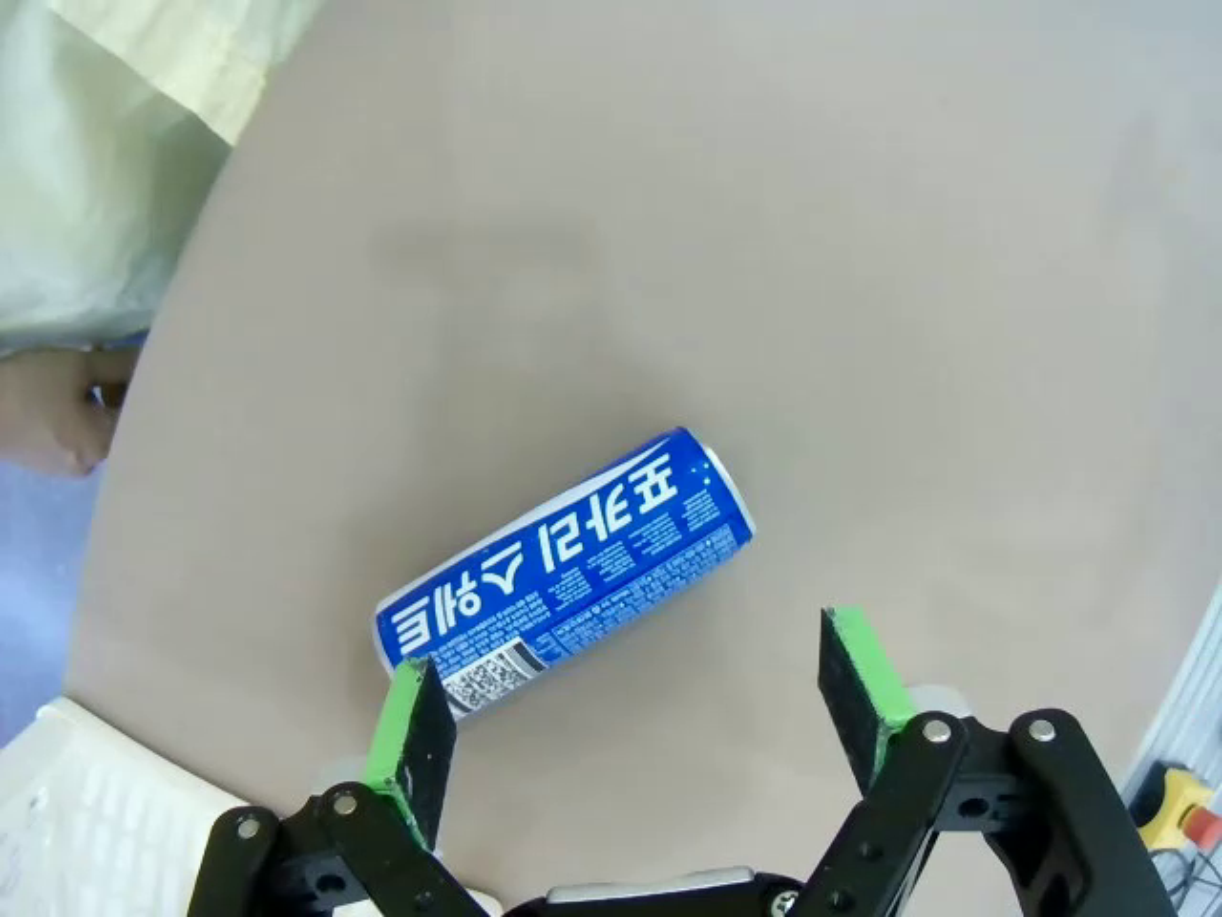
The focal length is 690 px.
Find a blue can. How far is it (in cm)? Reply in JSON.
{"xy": [631, 535], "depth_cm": 22.0}
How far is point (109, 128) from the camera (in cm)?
20.1
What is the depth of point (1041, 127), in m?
0.274
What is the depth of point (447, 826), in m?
0.282
